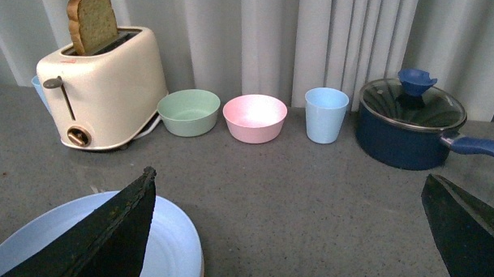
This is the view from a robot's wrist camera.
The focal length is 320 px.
1. Tell me how far into the scene the light blue plate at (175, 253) sits, measured from the camera.
a. 14.3 inches
b. 33.3 inches
c. 21.8 inches
a
2. In this picture, the dark blue lidded pot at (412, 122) is left of the gripper or right?
a. left
b. right
b
3. wrist camera: gripper needs up or down to point at the light blue plate?
a. up
b. down
b
4. Looking at the image, does the light blue plate sit to the right of the end effector?
a. Yes
b. No
b
5. How far forward until the jaws are level with the dark blue lidded pot?
a. 28.6 inches
b. 6.1 inches
c. 2.8 inches
d. 13.2 inches
d
